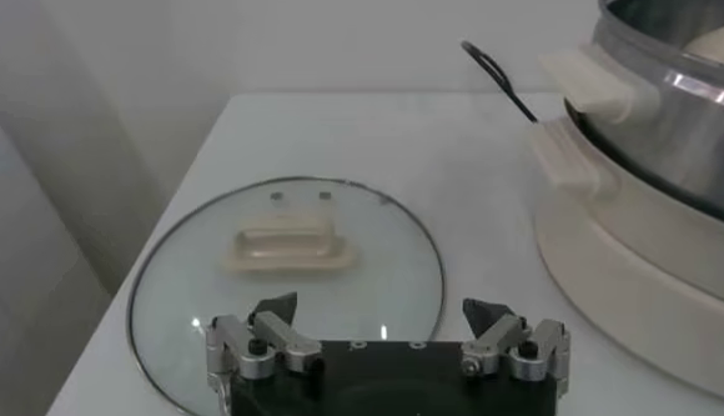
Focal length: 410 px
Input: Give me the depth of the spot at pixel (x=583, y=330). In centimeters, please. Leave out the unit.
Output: 33.7
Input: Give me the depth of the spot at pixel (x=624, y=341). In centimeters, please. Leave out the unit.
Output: 31.2
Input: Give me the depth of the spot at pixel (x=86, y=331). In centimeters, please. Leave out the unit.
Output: 69.7
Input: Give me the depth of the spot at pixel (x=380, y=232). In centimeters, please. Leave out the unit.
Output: 41.5
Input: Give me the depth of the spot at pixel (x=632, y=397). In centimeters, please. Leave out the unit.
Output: 29.6
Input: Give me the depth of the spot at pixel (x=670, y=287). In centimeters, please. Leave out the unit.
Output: 26.8
